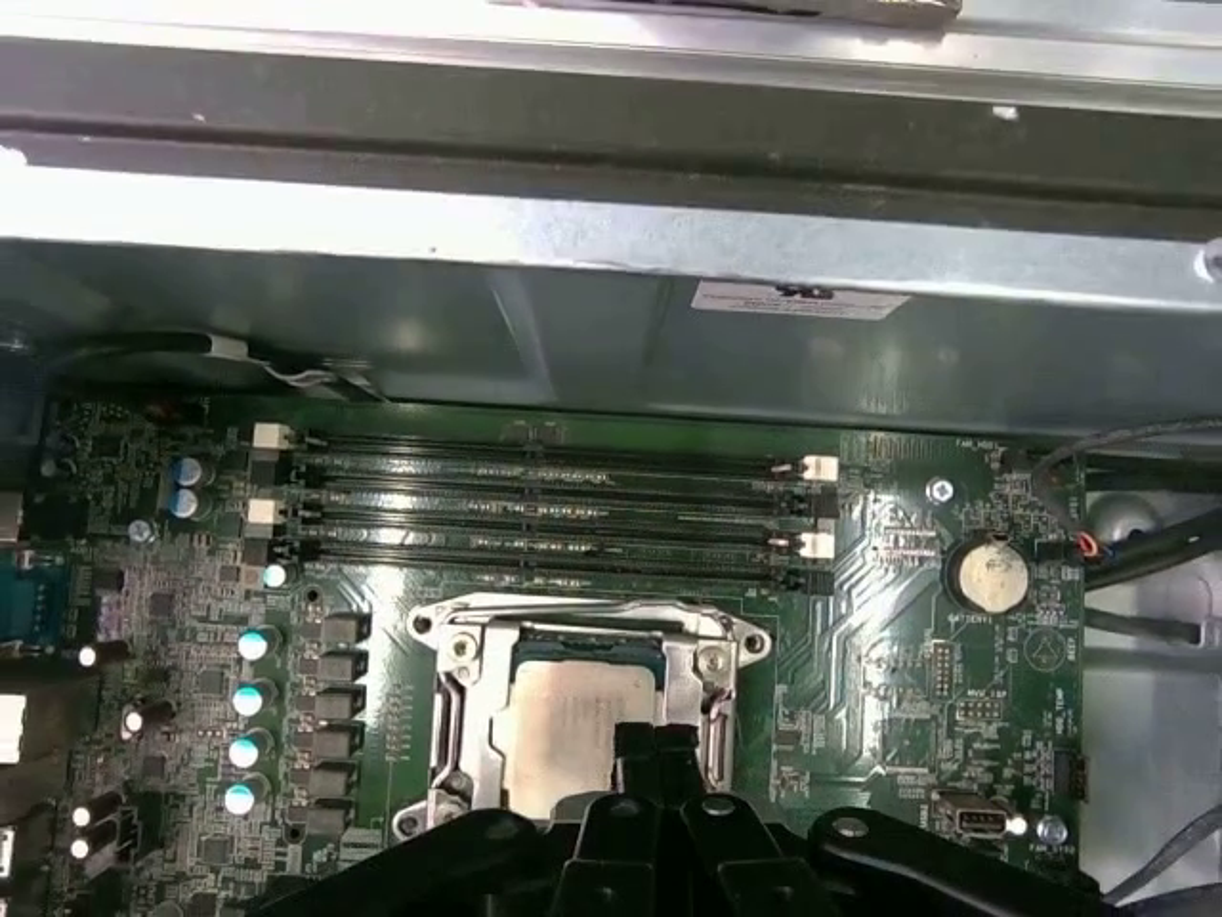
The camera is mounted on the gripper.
Jaw opening for the round coin battery, in cm? Reply in plain English.
Answer:
Looks like 2.4 cm.
